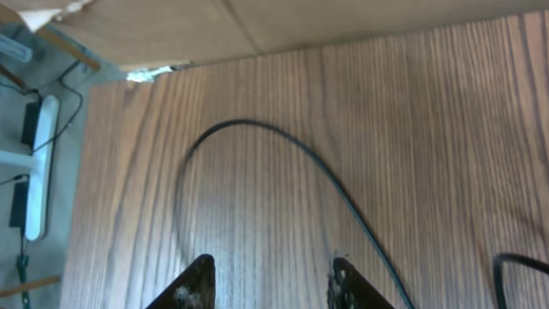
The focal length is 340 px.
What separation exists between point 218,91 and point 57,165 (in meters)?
1.406

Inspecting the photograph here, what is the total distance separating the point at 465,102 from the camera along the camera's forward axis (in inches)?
9.66

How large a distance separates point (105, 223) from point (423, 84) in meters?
0.306

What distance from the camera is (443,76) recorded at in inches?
10.02

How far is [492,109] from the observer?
0.783 feet

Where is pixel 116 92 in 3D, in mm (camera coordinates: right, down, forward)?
(-167, -66, 361)

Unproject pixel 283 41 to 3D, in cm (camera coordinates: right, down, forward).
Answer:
(0.8, -9.5, 28.8)

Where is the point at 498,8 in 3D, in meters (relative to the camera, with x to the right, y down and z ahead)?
(0.163, -0.105, 0.244)

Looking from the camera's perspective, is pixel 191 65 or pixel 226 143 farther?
pixel 191 65

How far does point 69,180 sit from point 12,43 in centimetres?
79.1

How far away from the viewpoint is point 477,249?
0.223 meters

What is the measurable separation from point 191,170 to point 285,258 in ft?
0.376

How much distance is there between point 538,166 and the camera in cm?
22.2

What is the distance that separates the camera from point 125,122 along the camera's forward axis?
13.64 inches

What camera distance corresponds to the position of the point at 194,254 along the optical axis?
0.289m

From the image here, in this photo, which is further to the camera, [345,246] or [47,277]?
[47,277]

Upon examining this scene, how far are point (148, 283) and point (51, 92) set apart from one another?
1.591 meters

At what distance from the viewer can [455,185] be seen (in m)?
0.236

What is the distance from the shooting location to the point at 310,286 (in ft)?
0.828

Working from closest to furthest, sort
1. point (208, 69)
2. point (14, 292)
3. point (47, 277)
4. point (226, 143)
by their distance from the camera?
point (226, 143), point (208, 69), point (14, 292), point (47, 277)

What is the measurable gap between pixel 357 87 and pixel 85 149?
28.0cm

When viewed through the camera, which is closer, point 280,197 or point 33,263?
point 280,197

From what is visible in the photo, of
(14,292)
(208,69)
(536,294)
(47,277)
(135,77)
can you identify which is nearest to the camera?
(536,294)
